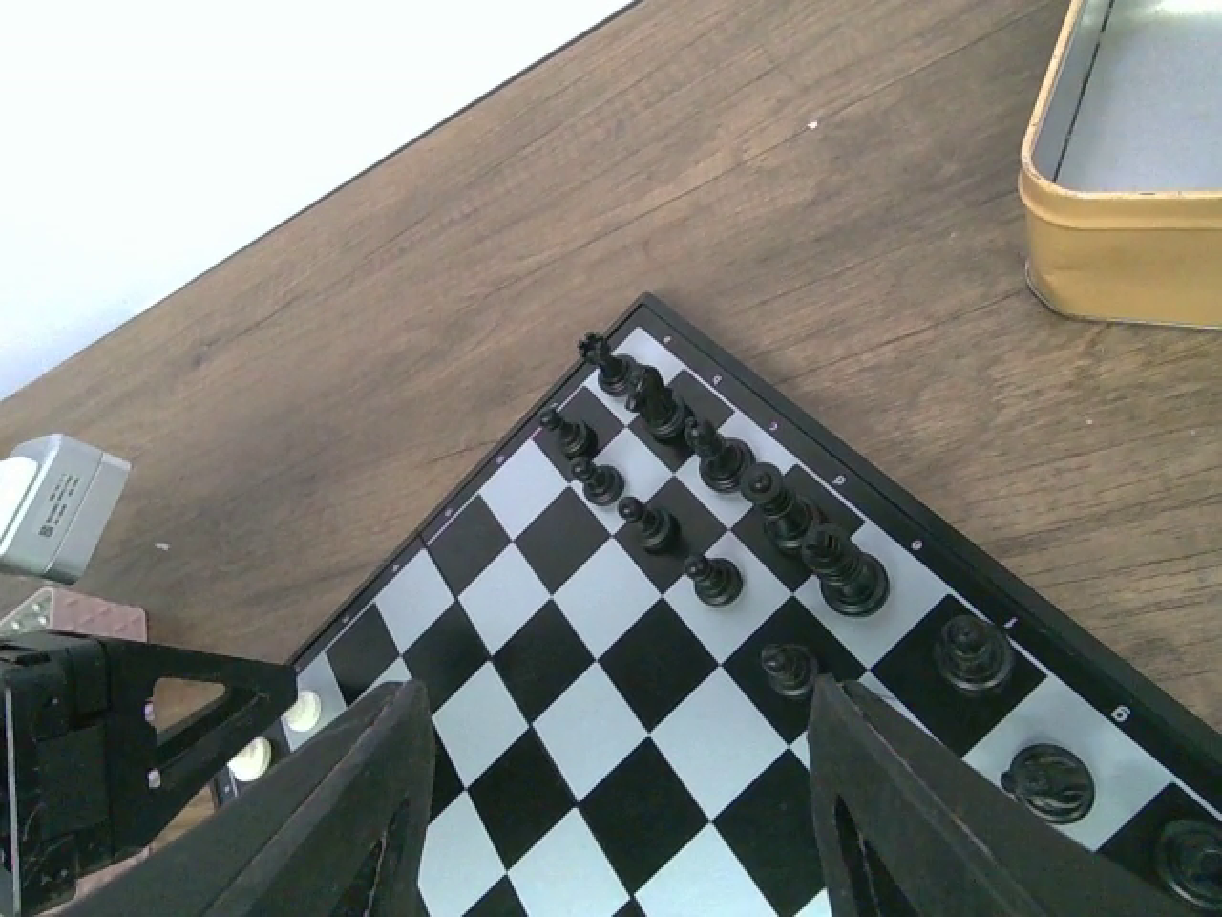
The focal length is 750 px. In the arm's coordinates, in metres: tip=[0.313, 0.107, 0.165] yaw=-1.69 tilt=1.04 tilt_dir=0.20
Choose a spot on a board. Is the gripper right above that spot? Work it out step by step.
Board: at (625, 765)
Going straight down, the gripper lands at: (873, 811)
Offset right in the image: about -0.070 m
Offset up in the image: about 0.015 m
Image right, in the arm's axes = (cos(yaw), sin(yaw)) = (cos(-1.69), sin(-1.69)) = (-0.119, -0.993)
Image up, in the arm's axes = (-sin(yaw), cos(yaw)) = (0.993, -0.119)
Move = offset right * image right + offset up * image up = -0.070 * (-0.119, -0.993) + 0.015 * (0.993, -0.119) = (0.023, 0.068) m
Target = tip + move = (0.313, 0.107) + (0.023, 0.068) = (0.336, 0.175) m
Distance to move = sqrt(0.023^2 + 0.068^2) = 0.072 m
Lined up (within 0.02 m)? 0.072 >= 0.02, so no
